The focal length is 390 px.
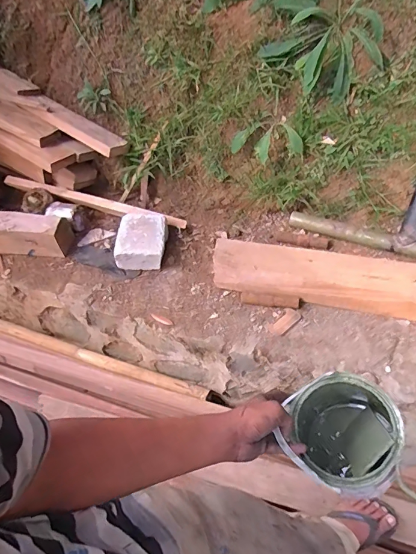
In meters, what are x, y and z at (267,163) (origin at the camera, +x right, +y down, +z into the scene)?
(0.218, -0.413, 1.436)

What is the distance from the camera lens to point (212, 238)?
1.479 metres

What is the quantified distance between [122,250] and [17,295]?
45.9cm

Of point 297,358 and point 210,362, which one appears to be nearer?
point 297,358

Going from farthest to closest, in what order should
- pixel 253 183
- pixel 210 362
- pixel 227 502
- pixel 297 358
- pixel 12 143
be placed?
pixel 12 143 → pixel 253 183 → pixel 210 362 → pixel 297 358 → pixel 227 502

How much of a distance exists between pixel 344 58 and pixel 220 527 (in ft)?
4.526

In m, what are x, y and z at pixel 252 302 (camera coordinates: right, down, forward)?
(0.143, 0.081, 1.256)

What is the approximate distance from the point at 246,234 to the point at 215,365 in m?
0.523

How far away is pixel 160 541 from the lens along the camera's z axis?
437mm

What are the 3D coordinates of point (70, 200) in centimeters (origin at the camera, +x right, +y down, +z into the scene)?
(-55.7, -31.0, 159.1)

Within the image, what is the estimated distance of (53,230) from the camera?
1397 millimetres

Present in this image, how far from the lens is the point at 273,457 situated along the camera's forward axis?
3.721 feet

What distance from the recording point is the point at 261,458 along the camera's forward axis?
44.87 inches

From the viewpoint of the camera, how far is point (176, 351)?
129.4 centimetres

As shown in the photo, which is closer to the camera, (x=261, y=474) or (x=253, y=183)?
(x=261, y=474)

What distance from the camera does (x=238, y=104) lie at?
141.1 cm

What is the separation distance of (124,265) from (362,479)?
1032 mm

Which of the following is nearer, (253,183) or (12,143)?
(253,183)

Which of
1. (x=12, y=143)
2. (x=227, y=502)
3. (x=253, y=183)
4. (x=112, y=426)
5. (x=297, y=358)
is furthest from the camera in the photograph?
(x=12, y=143)

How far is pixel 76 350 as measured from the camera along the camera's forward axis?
1.536 metres

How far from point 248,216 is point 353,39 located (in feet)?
2.203

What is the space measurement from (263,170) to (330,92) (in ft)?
1.103

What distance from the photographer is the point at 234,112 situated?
143.1 centimetres
